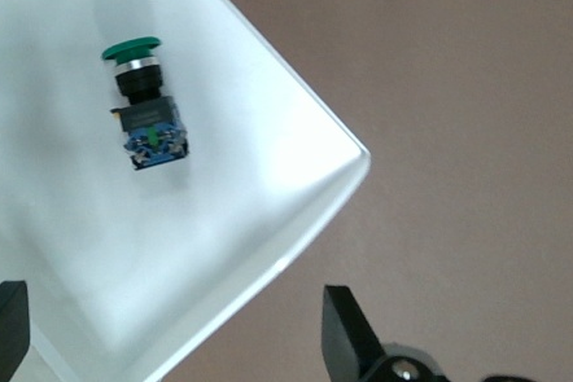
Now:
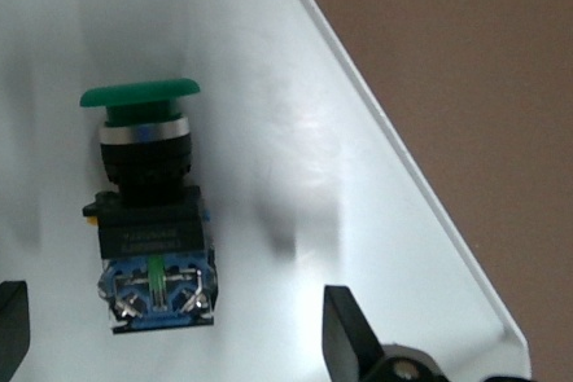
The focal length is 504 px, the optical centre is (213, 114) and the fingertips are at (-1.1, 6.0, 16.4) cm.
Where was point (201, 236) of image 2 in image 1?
[171, 112]
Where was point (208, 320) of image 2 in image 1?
[184, 155]
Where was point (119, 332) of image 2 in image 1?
[138, 169]
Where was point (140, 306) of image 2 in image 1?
[146, 154]
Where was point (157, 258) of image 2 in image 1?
[151, 128]
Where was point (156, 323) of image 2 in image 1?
[156, 161]
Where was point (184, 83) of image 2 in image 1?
[151, 38]
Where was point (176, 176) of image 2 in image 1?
[154, 85]
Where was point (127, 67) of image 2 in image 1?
[124, 41]
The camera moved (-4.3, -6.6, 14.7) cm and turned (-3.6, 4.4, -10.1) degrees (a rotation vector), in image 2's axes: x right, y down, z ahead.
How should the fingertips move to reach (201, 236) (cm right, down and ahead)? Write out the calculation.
Same point in image 1: (171, 112)
Lens distortion: small
With the camera's turn undone = (171, 112) rotated by (3.6, -4.4, 10.1) degrees = (136, 69)
Shift in y = 69 - 236 = -167 px
Pixels from centre = 69 - 114 = -45 px
Depth = (focal length * move down - pixels from centre * move ahead) / shift = (504 * (-6.6) - (-45) * 14.7) / (-167) = (-3326.4 - (-661.5)) / (-167) = -2664.9 / (-167) = 16.0 cm
Right of the camera = (x - centre x) * depth / focal length = (201 - 213) * 16.0 / 504 = -0.4 cm
Down from the camera = (y - centre y) * depth / focal length = (236 - 114) * 16.0 / 504 = 3.9 cm
Offset = (right, down, depth) - fingertips = (-0.4, 3.9, 16.0) - (-1.1, 6.0, 16.4) = (0.7, -2.1, -0.4) cm
If I closed now, would that point be between the fingertips? no
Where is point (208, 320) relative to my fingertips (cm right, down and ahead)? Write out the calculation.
Same point in image 1: (184, 155)
Lens distortion: small
With the camera's turn undone = (184, 155) rotated by (3.6, -4.4, 10.1) degrees = (141, 114)
Shift in y = 114 - 320 = -206 px
Pixels from centre = 114 - 114 = 0 px
Depth = (focal length * move down - pixels from centre * move ahead) / shift = (504 * (-6.6) - 0 * 14.7) / (-206) = (-3326.4 - 0) / (-206) = -3326.4 / (-206) = 16.1 cm
Right of the camera = (x - centre x) * depth / focal length = (208 - 213) * 16.1 / 504 = -0.2 cm
Down from the camera = (y - centre y) * depth / focal length = (320 - 114) * 16.1 / 504 = 6.6 cm
Offset = (right, down, depth) - fingertips = (-0.2, 6.6, 16.1) - (-1.1, 6.0, 16.4) = (0.9, 0.6, -0.3) cm
If I closed now, would that point be between the fingertips? yes
